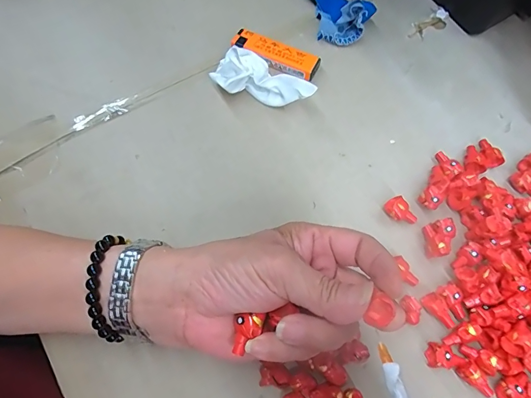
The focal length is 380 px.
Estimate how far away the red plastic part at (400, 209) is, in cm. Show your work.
Opposite edges: (391, 198), (413, 223)
Physical size ≈ 2.7 cm
Apparent size = √((413 − 391)² + (223 − 198)²) = 33 px
Depth = focal length × physical size ÷ apparent size = 380 × 2.7 ÷ 33 = 31.1 cm
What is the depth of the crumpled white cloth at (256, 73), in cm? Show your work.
Opposite edges: (226, 51), (311, 95)
Physical size ≈ 8.3 cm
Apparent size = √((311 − 226)² + (95 − 51)²) = 96 px
Depth = focal length × physical size ÷ apparent size = 380 × 8.3 ÷ 96 = 32.9 cm
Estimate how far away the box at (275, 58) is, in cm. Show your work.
Opposite edges: (232, 38), (317, 70)
Physical size ≈ 8.3 cm
Apparent size = √((317 − 232)² + (70 − 38)²) = 91 px
Depth = focal length × physical size ÷ apparent size = 380 × 8.3 ÷ 91 = 34.7 cm
